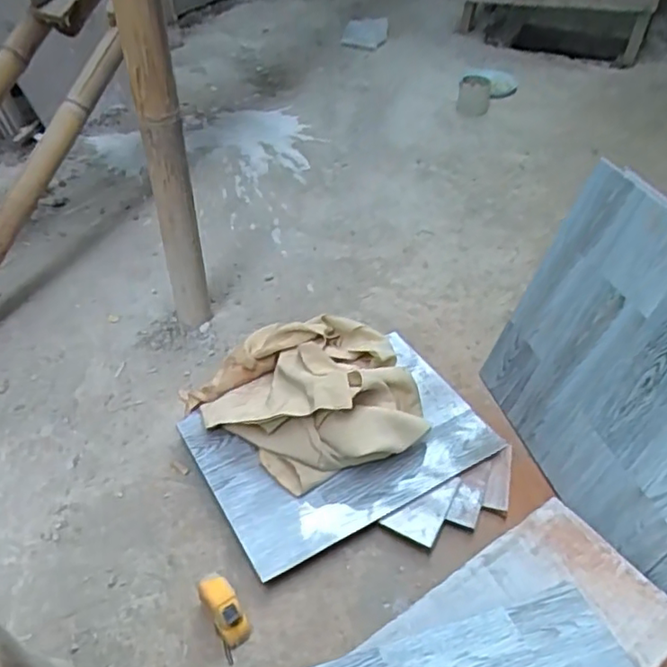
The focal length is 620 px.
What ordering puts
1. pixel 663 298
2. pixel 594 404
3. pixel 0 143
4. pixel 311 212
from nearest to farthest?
pixel 663 298, pixel 594 404, pixel 311 212, pixel 0 143

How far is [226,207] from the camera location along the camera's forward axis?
140.3 centimetres

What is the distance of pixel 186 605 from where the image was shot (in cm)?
76.0

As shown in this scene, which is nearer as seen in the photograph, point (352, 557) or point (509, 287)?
point (352, 557)

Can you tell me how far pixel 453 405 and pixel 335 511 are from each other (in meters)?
0.274

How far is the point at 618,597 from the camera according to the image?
70.1cm

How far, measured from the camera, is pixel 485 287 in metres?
1.265

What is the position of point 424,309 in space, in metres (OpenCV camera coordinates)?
(0.176, -0.046, 1.193)

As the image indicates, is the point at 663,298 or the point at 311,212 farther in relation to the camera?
the point at 311,212

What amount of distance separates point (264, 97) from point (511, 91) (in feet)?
2.779

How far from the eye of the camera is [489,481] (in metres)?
0.875

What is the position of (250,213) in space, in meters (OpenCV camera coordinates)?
(-0.191, -0.275, 1.415)

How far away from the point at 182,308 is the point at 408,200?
0.697 m

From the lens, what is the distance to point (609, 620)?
68.0cm

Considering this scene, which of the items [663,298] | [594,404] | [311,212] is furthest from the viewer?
[311,212]

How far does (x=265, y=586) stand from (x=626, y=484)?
0.473m

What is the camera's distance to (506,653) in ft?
1.965

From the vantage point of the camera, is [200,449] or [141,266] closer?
[200,449]

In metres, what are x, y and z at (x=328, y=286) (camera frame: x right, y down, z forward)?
(-0.010, -0.092, 1.200)

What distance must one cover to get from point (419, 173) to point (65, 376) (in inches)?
40.00

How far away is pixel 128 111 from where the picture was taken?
1.660 metres

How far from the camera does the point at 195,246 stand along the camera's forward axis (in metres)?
1.003

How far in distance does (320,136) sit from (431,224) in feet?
1.954
